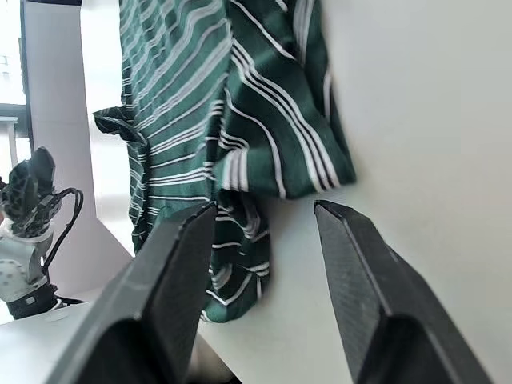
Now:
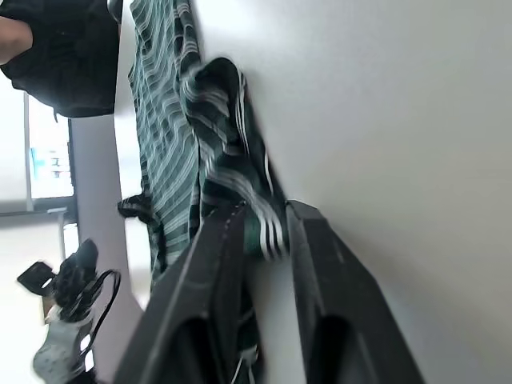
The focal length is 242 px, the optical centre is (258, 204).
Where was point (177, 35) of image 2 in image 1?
out of view
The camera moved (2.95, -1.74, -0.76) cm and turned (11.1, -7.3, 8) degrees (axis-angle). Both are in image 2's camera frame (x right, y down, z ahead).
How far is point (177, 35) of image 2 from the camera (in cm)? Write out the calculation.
Match in image 1: out of view, so can't triangulate
Estimated depth ≈ 19.3 cm
